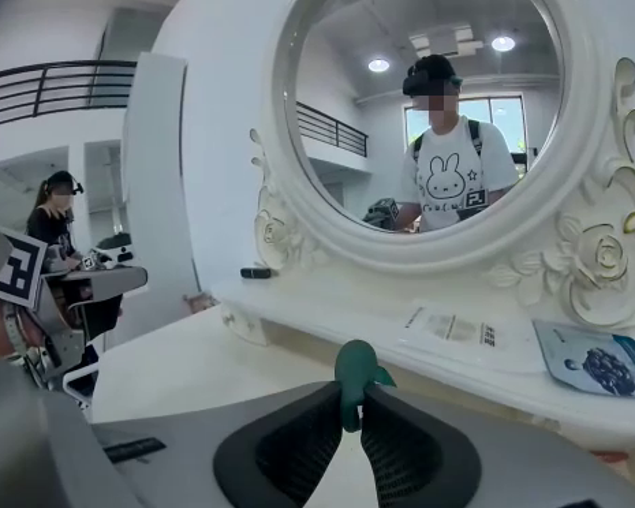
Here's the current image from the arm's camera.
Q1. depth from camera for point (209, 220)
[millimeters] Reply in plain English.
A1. 761 millimeters.

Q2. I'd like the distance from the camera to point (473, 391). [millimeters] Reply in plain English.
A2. Close to 112 millimeters.

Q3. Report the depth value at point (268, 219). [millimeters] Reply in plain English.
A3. That's 437 millimeters.

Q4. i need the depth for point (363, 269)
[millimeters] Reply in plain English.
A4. It's about 303 millimeters away.

